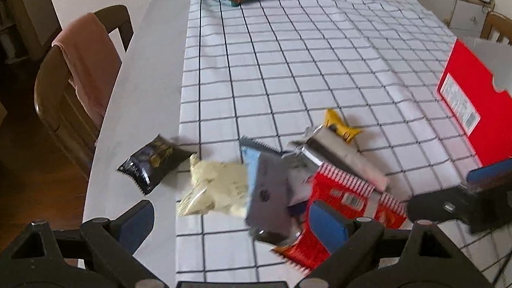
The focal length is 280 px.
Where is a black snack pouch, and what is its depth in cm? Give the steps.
Position in the image: (153, 162)
Edges: (133, 180), (174, 143)
Size in the image = sqrt((174 - 133)^2 + (180 - 143)^2) = 55 px
Physical size: about 6.1 cm
Distance = focal length * physical size / size in the image = 280 * 6.1 / 55 = 31.1 cm
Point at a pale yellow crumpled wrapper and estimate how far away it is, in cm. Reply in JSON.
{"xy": [212, 187], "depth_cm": 24.6}
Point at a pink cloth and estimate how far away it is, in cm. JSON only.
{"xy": [85, 67], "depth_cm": 59.1}
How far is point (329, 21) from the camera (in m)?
0.546
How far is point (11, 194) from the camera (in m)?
1.218
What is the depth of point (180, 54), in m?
0.485
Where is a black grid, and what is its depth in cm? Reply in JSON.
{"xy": [310, 56], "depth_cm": 45.6}
